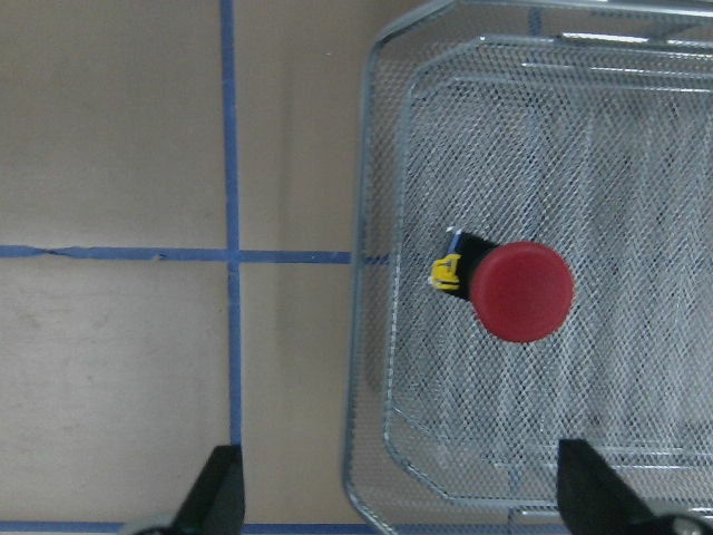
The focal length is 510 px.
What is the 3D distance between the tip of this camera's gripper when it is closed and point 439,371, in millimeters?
265

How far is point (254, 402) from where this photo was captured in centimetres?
43.3

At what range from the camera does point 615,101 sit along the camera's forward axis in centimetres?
39.3

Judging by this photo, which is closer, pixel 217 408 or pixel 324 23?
pixel 324 23

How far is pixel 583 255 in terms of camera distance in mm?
409

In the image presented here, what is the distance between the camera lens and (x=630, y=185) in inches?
15.90

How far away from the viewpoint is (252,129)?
15.83 inches

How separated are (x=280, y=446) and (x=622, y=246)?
32.6 centimetres

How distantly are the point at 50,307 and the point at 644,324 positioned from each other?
482mm

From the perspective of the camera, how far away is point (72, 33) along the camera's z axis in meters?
0.39

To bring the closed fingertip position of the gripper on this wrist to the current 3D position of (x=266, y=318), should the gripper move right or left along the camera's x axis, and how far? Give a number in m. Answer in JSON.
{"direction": "left", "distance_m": 0.090}

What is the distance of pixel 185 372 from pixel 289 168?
0.622 feet

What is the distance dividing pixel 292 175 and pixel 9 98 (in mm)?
224

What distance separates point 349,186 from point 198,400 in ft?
0.72

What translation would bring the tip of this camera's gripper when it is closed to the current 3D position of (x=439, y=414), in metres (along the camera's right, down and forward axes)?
(0.052, 0.064, 0.265)

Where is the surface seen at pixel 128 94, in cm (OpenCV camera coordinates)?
(-18.0, -13.1, 39.6)

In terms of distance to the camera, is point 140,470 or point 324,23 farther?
point 140,470

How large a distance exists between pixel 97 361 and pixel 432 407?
280 millimetres

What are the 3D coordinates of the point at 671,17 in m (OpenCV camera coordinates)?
(0.136, -0.109, 0.226)

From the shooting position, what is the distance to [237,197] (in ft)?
1.34

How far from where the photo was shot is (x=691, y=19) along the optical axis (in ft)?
0.75

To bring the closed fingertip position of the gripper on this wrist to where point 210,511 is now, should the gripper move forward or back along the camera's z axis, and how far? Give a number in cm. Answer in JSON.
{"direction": "back", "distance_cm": 4.6}

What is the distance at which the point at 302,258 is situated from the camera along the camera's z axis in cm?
41.7

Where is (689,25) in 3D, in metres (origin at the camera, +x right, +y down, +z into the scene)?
(0.163, -0.120, 0.255)
